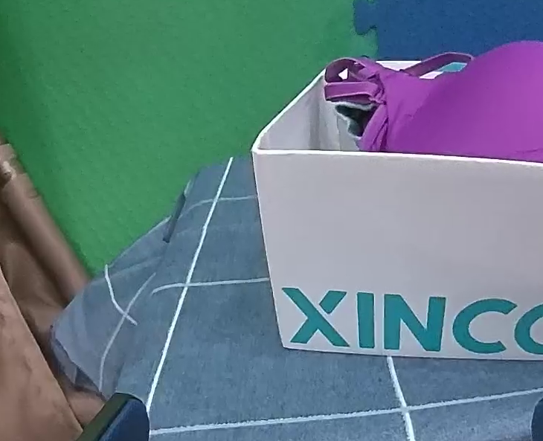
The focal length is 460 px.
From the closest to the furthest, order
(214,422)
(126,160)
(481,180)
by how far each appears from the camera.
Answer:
(481,180) → (214,422) → (126,160)

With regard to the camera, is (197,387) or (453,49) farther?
(453,49)

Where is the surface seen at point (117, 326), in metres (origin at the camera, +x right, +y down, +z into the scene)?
(-0.183, 0.119, 0.505)

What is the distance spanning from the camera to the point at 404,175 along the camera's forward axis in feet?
0.581

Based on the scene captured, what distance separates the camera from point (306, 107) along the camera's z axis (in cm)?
29.1

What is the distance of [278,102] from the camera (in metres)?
0.552

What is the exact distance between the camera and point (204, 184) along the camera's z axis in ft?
1.530

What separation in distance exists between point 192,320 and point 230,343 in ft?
0.119

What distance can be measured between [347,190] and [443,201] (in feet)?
0.132

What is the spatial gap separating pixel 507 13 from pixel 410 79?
30.9 centimetres

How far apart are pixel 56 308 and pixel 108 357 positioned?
0.186 m

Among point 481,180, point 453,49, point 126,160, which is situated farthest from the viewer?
point 126,160

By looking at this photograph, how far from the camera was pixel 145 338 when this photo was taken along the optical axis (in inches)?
10.80

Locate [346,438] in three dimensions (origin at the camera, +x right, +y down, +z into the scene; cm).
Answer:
(3.0, 9.2, 17.6)

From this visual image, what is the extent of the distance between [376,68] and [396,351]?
0.169 metres

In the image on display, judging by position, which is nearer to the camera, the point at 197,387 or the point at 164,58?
the point at 197,387

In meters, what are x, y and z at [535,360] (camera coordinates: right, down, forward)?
(0.139, 0.073, 0.206)

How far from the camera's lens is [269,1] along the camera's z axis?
49.7cm

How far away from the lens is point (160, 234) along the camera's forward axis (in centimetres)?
59.6

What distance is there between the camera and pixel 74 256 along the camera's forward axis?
2.122ft

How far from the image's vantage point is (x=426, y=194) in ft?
0.584

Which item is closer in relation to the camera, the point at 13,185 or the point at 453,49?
the point at 453,49

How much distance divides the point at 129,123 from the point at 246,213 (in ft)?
0.949
